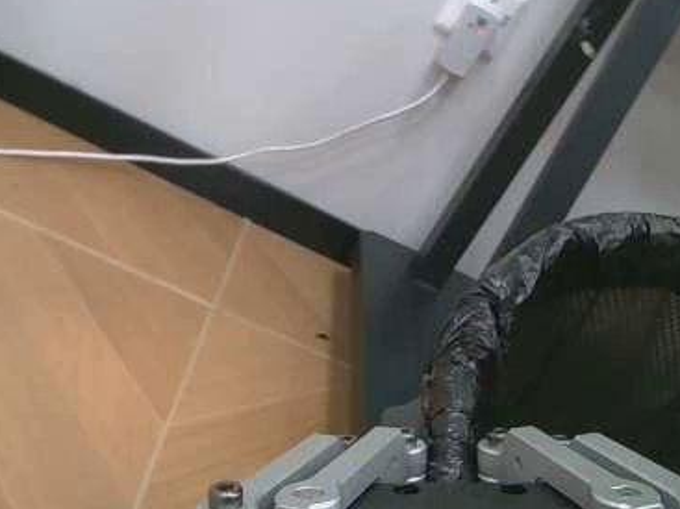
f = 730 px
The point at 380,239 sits 96.5 cm from the camera.
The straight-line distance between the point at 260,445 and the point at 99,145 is 49.9 cm.
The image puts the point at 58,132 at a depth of 96.2 cm.
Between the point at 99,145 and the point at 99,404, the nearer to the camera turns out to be the point at 99,404.
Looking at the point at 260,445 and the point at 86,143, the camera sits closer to the point at 260,445.
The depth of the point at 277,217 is 102.2 cm.
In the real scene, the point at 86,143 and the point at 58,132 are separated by 3.5 cm, point to point.
